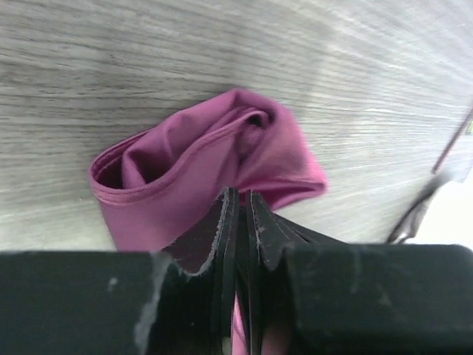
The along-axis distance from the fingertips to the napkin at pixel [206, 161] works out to 10mm.
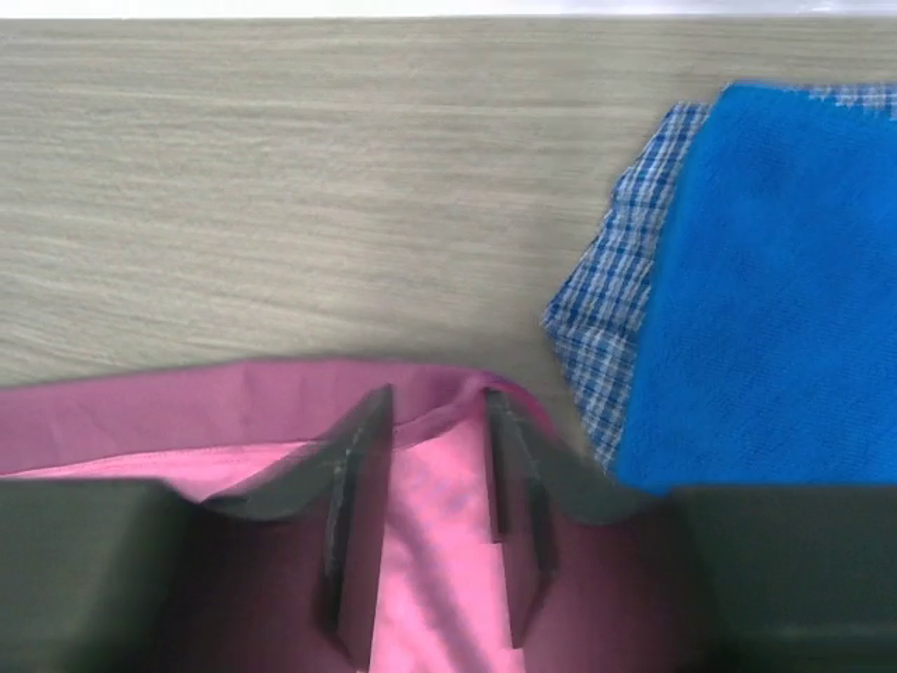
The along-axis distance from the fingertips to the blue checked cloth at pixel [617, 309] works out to 48mm.
